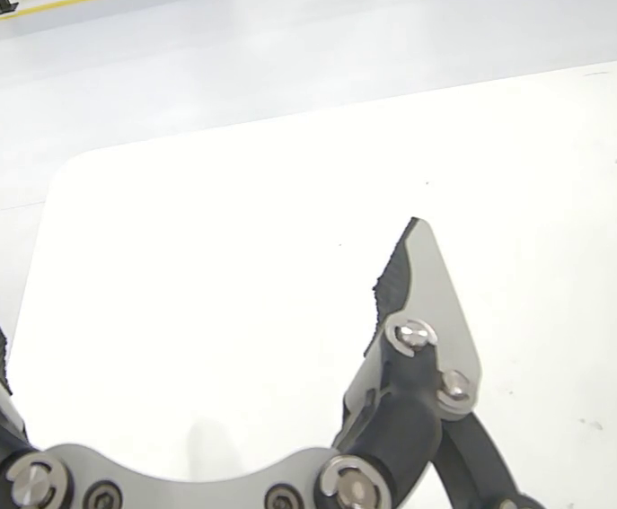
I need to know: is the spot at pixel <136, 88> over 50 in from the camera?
yes
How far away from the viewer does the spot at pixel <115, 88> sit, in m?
roughly 1.691 m
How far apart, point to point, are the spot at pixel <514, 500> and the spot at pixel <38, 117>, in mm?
roughly 2014 mm
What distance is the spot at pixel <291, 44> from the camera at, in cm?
roughly 185.8 cm
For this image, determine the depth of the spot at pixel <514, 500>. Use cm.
roughly 8.3 cm
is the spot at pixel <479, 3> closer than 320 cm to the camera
yes
